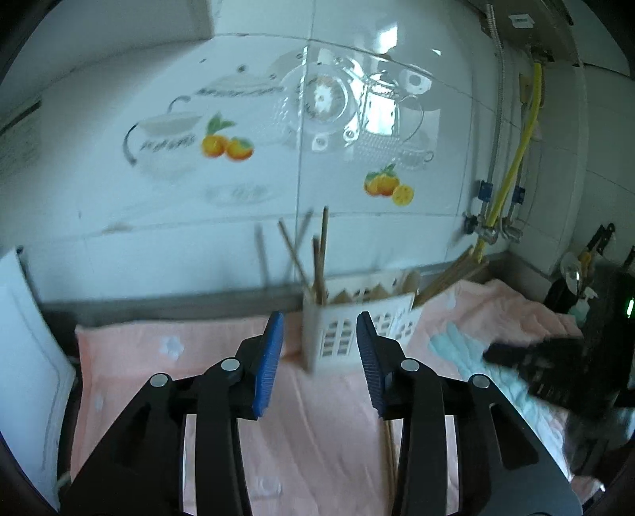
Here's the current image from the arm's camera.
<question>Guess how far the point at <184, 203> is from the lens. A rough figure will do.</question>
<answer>271 millimeters</answer>
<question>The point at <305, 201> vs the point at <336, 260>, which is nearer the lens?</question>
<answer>the point at <305, 201></answer>
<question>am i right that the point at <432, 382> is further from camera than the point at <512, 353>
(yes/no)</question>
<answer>no</answer>
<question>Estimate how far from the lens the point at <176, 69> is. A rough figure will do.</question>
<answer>189 millimeters</answer>
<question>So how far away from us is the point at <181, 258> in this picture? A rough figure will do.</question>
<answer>301 millimeters</answer>
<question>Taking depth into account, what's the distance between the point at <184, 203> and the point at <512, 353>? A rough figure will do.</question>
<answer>393 millimeters</answer>
